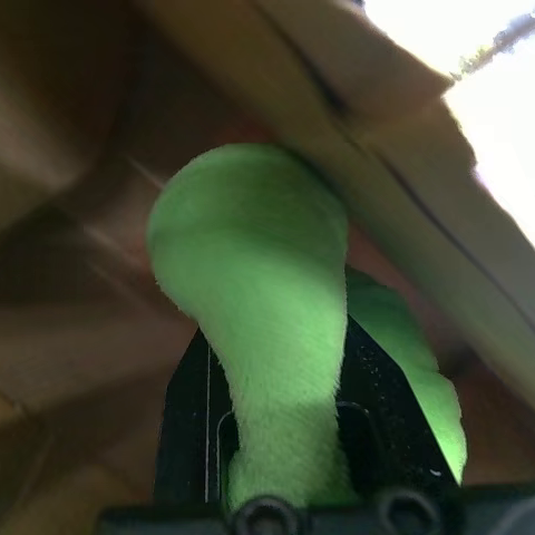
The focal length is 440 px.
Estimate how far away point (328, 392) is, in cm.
6.1
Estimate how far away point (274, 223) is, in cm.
7.0
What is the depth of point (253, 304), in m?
0.062
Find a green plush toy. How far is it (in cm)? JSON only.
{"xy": [246, 234], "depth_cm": 6.9}
